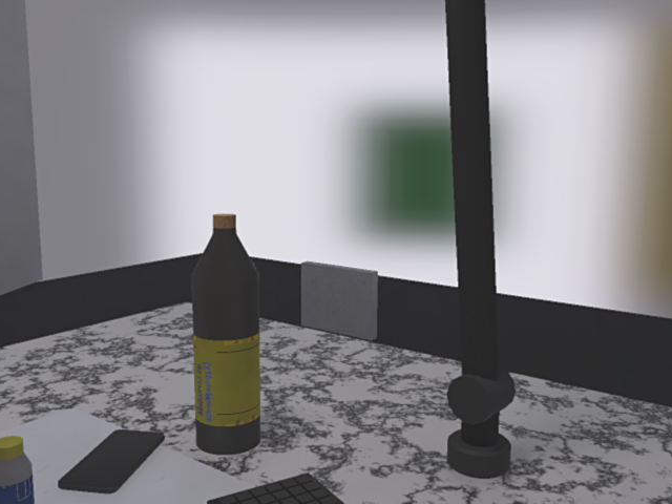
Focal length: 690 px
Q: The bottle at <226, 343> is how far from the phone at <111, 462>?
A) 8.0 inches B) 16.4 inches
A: A)
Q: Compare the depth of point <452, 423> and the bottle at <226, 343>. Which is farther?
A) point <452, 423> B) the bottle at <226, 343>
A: A)
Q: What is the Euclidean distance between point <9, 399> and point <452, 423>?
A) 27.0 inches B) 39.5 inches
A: A)
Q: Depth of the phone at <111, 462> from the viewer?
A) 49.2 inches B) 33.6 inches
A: B)
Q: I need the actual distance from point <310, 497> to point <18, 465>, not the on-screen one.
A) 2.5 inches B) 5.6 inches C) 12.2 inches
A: C)
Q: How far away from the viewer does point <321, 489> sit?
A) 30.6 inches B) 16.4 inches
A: A)
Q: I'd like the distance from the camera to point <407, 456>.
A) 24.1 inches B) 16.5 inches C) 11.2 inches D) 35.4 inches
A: D)
